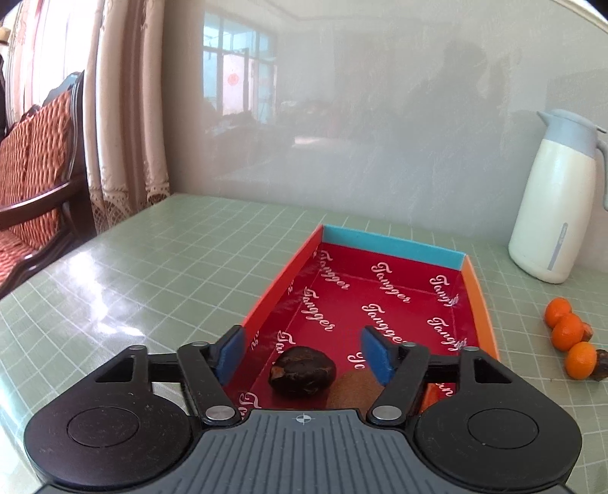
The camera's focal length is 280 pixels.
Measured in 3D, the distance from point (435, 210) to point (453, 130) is 14.6 centimetres.
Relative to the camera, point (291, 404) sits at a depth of 17.7 centimetres.
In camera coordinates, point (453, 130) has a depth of 38.6 centimetres.
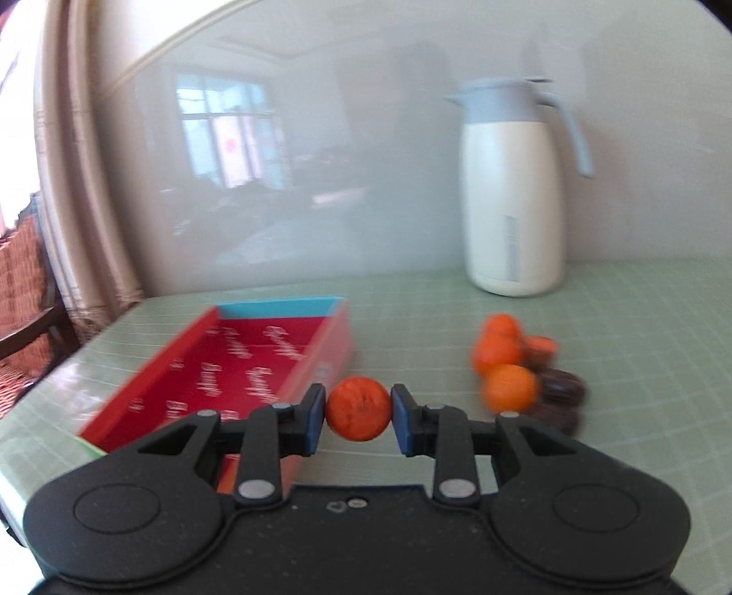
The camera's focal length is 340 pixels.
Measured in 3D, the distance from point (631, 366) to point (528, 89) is 30.5 centimetres.
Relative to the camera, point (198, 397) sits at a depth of 31.2 centimetres.
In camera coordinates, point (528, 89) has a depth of 28.3 centimetres.
